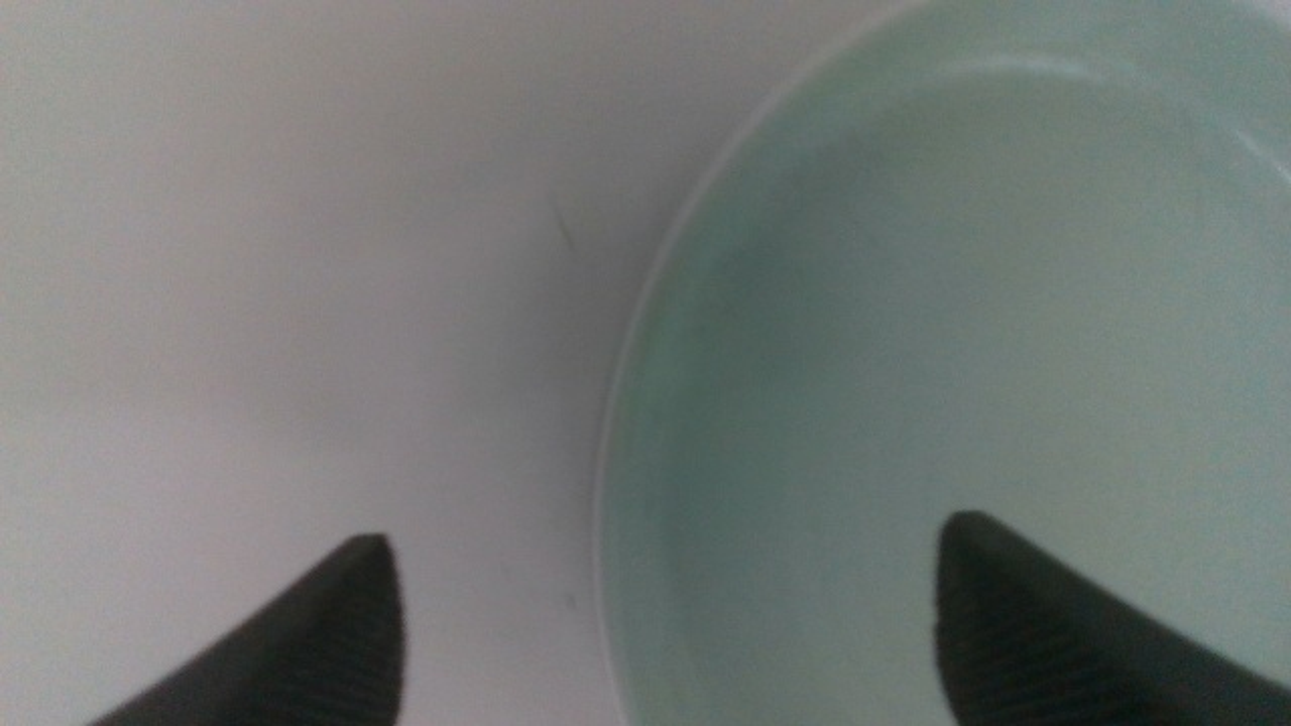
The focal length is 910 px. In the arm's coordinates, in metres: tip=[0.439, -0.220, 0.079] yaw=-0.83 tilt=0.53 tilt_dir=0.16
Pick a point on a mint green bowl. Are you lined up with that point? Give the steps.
Mint green bowl: pixel (965, 319)
Spot straight below the gripper: (604, 546)
Error right in the image ≈ 0.073 m
Error up in the image ≈ 0.038 m
Image right, in the arm's axes = (cos(yaw), sin(yaw)) = (cos(-0.83), sin(-0.83)) = (0.675, -0.738)
Image up, in the arm's axes = (-sin(yaw), cos(yaw)) = (0.738, 0.675)
Move = error right × image right + error up × image up = 0.073 × (0.675, -0.738) + 0.038 × (0.738, 0.675) = (0.077, -0.028) m
Goal = tip + move = (0.439, -0.220) + (0.077, -0.028) = (0.516, -0.248) m
Length of the move = √(0.077² + (-0.028)²) = 0.082 m
Lined up (within 0.02 m)? 0.082 ≥ 0.02, so no
